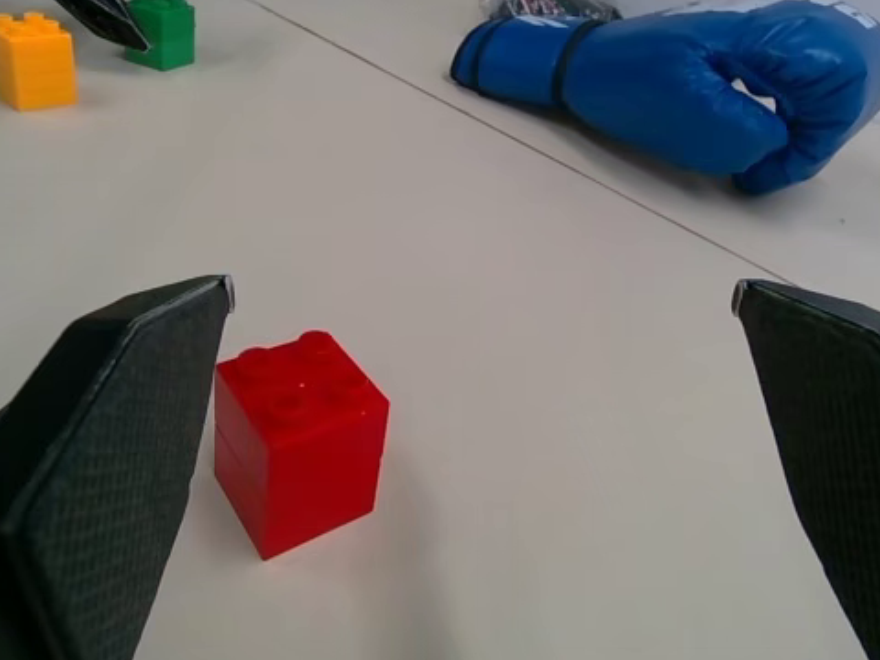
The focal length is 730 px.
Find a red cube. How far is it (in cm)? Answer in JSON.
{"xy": [297, 440], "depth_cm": 15.3}
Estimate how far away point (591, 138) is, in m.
0.46
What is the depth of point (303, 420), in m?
0.16
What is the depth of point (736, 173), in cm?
39.1
